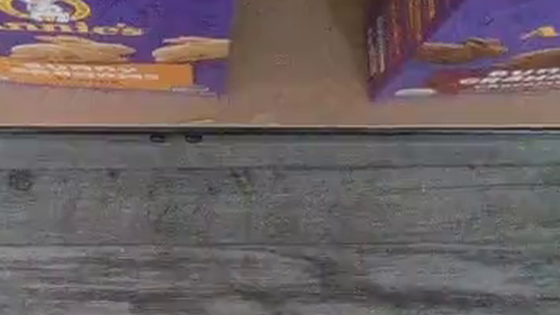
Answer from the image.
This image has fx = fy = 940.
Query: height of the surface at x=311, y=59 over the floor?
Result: 68 millimeters
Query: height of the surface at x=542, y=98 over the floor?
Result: 74 millimeters
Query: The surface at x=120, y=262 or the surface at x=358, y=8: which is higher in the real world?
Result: the surface at x=358, y=8
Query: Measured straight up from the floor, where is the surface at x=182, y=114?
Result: 66 millimeters
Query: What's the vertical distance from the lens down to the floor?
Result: 576 millimeters
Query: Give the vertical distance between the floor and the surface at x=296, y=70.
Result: 68 millimeters
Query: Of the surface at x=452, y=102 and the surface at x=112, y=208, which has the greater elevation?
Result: the surface at x=452, y=102
